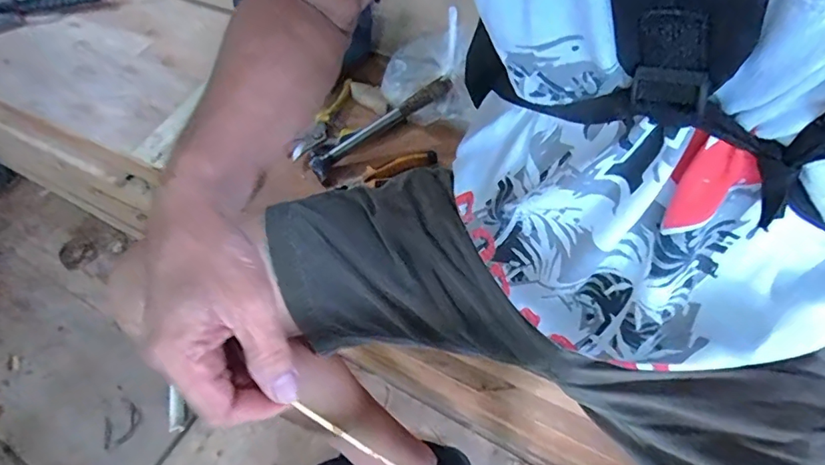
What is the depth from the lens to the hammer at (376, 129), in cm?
71.4
